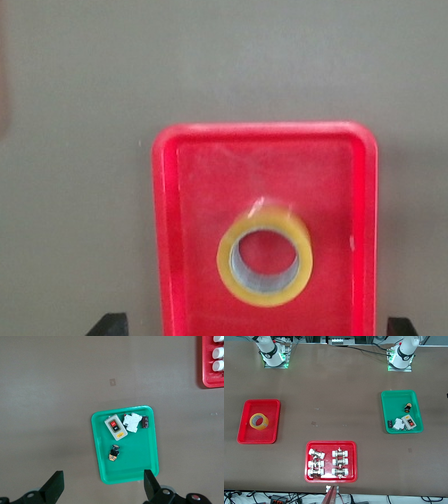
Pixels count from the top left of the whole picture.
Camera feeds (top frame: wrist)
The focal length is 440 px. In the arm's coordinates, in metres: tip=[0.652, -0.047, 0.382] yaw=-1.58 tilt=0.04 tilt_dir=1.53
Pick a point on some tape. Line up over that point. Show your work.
Tape: at (265, 259)
Spot straight below the gripper: (291, 179)
Error right in the image ≈ -0.035 m
Error up in the image ≈ -0.103 m
Image right, in the arm's axes = (cos(yaw), sin(yaw)) = (cos(-1.58), sin(-1.58)) = (-0.009, -1.000)
Image up, in the arm's axes = (-sin(yaw), cos(yaw)) = (1.000, -0.009)
Move = error right × image right + error up × image up = -0.035 × (-0.009, -1.000) + (-0.103) × (1.000, -0.009) = (-0.103, 0.036) m
Target = tip + move = (0.652, -0.047) + (-0.103, 0.036) = (0.549, -0.011) m
Length of the move = √((-0.103)² + 0.036²) = 0.109 m
Lined up before the move (within 0.02 m)? 0.109 ≥ 0.02, so no
